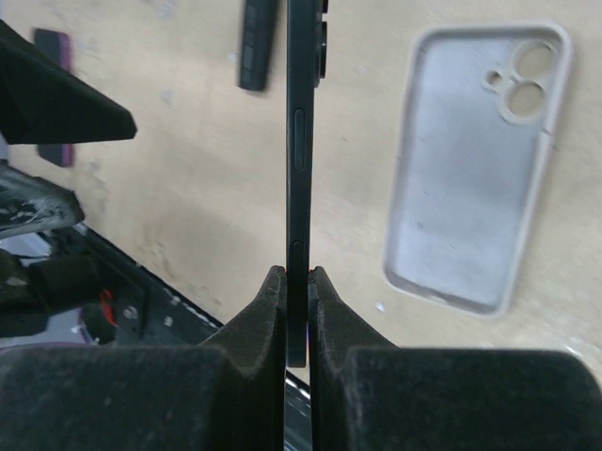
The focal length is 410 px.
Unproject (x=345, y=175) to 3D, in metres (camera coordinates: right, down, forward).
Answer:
(0.029, -0.033, 0.270)

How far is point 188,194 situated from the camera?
0.366m

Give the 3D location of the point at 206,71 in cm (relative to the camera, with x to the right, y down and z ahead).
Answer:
(-7.5, -12.2, 32.5)

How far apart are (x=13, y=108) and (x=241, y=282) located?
0.665 ft

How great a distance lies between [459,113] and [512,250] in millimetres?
80

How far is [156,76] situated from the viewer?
1.183ft

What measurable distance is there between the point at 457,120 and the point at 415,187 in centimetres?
4.4

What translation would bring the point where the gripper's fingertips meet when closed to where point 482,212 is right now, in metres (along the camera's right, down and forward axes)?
(0.101, -0.025, 0.075)

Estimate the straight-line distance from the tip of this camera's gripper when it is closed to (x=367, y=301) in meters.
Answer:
0.142

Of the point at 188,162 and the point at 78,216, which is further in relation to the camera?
the point at 188,162

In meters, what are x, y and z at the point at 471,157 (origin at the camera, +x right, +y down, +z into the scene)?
(0.093, -0.037, 0.222)

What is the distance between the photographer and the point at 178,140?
1.183ft

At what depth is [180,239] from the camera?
386mm

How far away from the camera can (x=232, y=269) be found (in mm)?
351

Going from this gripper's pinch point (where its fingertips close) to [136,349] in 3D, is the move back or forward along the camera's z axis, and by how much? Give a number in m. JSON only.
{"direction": "back", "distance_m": 0.115}

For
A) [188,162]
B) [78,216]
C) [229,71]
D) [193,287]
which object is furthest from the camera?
[193,287]

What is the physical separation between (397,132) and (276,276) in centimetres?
15.0

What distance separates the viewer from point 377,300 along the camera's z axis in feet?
0.900

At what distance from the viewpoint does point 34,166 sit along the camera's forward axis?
540 millimetres

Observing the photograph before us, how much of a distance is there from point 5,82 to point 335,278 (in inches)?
8.66

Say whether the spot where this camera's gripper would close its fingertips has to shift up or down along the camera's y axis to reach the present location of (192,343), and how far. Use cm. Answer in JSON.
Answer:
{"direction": "down", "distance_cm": 9.9}

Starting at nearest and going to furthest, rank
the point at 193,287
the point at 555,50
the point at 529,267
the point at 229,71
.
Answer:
the point at 555,50 < the point at 529,267 < the point at 229,71 < the point at 193,287

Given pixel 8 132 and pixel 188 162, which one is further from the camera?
pixel 188 162

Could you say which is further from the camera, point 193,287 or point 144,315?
point 144,315

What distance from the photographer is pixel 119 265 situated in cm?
44.9

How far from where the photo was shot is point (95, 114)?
20.9 cm

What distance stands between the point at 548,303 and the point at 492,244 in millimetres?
42
